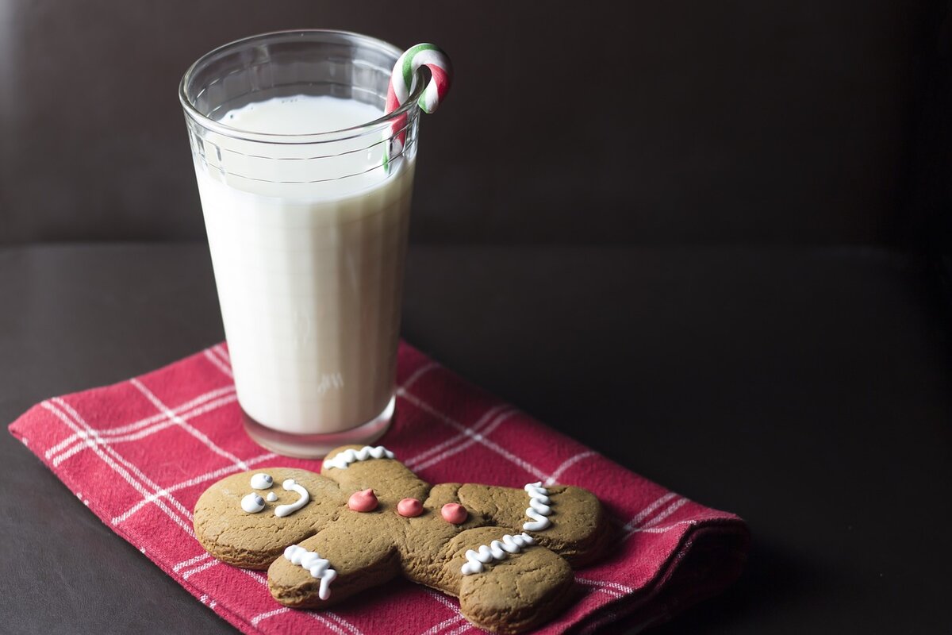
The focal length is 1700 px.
real distance the surface at (800, 86) to the glass of milk at (305, 228): 30.8cm.
range to the surface at (906, 142): 83.1cm.
farther of the surface at (800, 86) and the glass base at (317, 440): The surface at (800, 86).
distance between the candy cane at (409, 82) and the glass base at (317, 440): 15.3cm.
measured distance the glass rim at (305, 135) to the cookie head at (262, 513): 13.6cm.
depth to the cookie head at (262, 513): 61.3cm.
farther from camera (the surface at (182, 426) vs the glass rim at (305, 135)): The surface at (182, 426).
